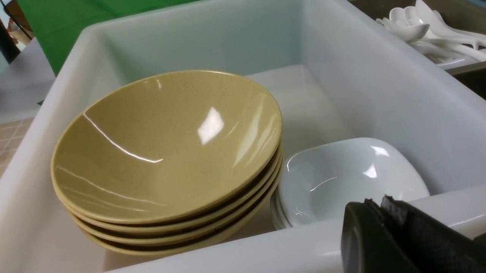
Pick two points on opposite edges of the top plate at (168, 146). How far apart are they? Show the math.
True span ≈ 20.9 cm
Edge pixels: (52, 157), (279, 136)
Span in pixels = √((279 − 52)² + (157 − 136)²) = 228 px
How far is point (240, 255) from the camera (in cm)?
19.8
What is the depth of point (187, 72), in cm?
42.4
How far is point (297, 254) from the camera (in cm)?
19.4
